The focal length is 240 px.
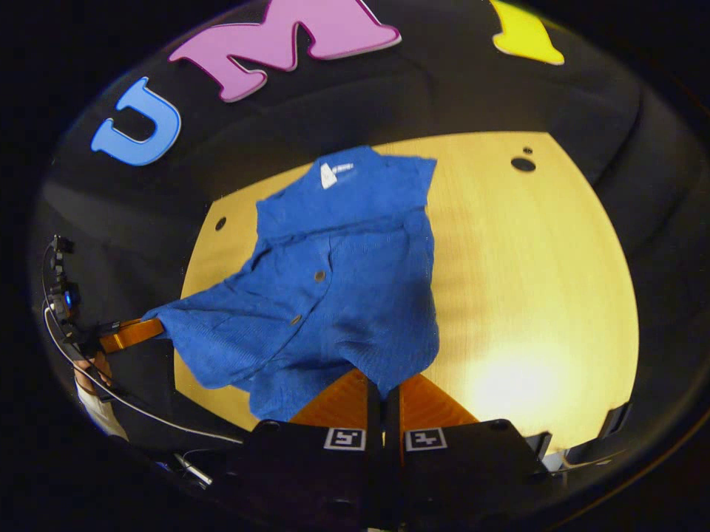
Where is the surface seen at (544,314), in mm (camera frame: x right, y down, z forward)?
(269, 77, 252)

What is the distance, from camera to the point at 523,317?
0.871 ft

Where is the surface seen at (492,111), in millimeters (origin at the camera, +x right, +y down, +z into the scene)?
(291, -393, 347)

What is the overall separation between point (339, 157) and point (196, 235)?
656 mm

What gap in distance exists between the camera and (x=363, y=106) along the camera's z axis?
393 millimetres

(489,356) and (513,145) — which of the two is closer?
(489,356)

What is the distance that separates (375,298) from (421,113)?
0.455 m

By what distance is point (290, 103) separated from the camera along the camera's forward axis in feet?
1.224

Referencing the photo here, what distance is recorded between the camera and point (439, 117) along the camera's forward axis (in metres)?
0.411

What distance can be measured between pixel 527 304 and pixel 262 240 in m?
0.538

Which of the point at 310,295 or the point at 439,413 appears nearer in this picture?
the point at 439,413

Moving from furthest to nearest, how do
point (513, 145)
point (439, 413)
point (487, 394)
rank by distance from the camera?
point (513, 145) > point (487, 394) > point (439, 413)

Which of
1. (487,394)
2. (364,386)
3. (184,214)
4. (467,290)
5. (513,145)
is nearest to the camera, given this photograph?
(364,386)

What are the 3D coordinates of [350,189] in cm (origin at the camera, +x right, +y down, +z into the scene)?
(-1.2, -19.0, 49.6)

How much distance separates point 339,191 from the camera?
509 mm

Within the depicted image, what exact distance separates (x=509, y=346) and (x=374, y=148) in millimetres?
570

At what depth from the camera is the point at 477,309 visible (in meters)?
0.301

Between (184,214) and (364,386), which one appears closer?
(364,386)

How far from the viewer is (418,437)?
0.057 meters

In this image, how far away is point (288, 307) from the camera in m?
0.423

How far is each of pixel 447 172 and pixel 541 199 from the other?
0.200m

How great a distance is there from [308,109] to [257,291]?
1.509ft

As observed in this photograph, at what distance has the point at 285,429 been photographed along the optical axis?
62 mm
